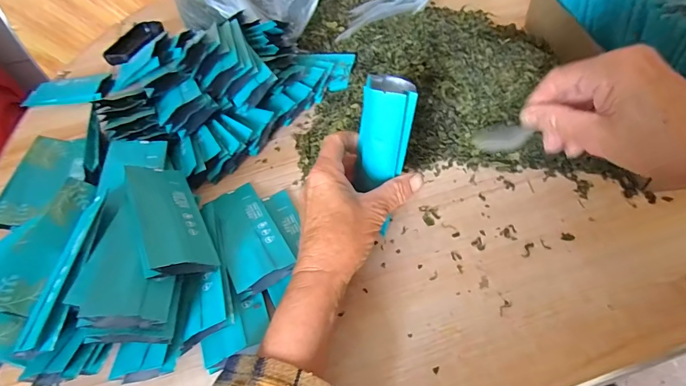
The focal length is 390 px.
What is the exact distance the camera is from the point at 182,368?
30.7 cm

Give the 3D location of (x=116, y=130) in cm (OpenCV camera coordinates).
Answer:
(-23.8, -6.6, 41.0)

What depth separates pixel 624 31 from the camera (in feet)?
1.202

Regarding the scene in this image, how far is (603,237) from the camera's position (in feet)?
1.134

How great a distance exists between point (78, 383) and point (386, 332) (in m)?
0.241

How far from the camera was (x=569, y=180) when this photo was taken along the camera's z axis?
1.279 feet

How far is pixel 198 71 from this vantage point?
448 millimetres

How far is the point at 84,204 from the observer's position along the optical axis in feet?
1.251

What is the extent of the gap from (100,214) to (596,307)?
41.1 cm

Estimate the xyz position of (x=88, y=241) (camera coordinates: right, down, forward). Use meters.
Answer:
(-0.205, 0.039, 0.316)

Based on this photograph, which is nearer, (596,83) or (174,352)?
(596,83)

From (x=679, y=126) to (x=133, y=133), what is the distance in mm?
460

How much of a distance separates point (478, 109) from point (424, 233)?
0.153 meters

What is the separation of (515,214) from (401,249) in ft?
0.375

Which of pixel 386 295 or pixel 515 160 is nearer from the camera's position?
pixel 386 295

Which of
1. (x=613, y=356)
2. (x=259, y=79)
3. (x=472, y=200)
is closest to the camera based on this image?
(x=613, y=356)

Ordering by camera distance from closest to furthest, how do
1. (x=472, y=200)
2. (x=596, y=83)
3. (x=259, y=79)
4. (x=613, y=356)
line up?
1. (x=596, y=83)
2. (x=613, y=356)
3. (x=472, y=200)
4. (x=259, y=79)

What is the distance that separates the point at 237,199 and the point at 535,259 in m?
0.284

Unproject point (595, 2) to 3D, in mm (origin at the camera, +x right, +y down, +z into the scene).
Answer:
(263, -198, 408)

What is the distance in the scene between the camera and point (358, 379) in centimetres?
28.6

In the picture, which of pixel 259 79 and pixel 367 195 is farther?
pixel 259 79

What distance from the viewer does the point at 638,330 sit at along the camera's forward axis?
0.967 feet

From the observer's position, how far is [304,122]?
484 mm
